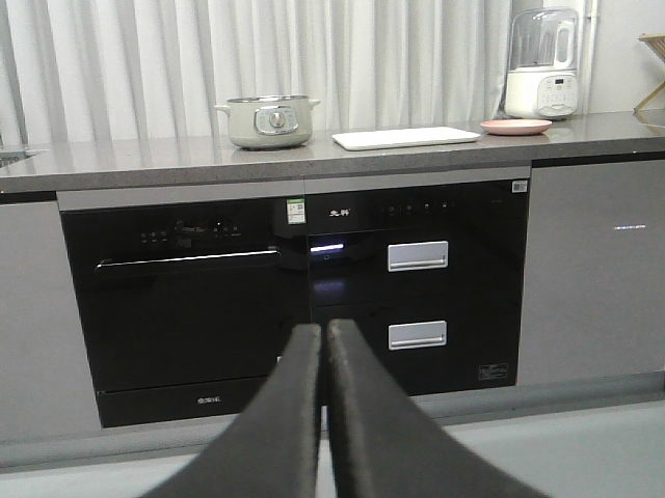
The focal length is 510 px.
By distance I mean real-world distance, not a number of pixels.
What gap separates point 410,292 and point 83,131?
49.47 inches

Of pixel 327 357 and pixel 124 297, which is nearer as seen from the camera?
pixel 327 357

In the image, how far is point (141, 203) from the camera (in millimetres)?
1238

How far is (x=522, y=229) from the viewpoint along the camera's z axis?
4.607 ft

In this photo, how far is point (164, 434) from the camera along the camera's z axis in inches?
58.23

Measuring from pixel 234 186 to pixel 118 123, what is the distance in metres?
0.780

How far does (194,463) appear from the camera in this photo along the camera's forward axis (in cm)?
6.6

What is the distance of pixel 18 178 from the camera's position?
119.9cm

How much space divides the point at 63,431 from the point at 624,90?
2174 mm

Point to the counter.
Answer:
[136,160]

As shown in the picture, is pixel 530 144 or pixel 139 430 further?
pixel 139 430

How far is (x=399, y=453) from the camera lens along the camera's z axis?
69 millimetres

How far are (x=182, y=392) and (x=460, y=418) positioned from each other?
83.9 cm

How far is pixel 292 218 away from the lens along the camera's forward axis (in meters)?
1.309

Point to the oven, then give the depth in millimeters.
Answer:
(182, 301), 1345 millimeters

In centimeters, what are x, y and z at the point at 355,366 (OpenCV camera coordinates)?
(0.7, 2.6, 9.7)

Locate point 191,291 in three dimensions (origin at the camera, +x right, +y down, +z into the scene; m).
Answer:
(-0.332, 0.167, 1.339)

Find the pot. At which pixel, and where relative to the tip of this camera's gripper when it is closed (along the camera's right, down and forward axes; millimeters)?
(267, 121), offset (-139, -310, 1252)

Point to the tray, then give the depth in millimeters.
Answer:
[405,138], 1460 millimeters

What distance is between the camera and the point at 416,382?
151.0 cm

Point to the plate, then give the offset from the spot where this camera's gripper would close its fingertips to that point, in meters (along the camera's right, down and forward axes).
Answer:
(516, 127), offset (0.551, -0.309, 1.324)

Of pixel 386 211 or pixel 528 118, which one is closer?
pixel 386 211

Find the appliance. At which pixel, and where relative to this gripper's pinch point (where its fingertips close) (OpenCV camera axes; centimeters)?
(542, 64), offset (76.3, -58.5, 165.0)
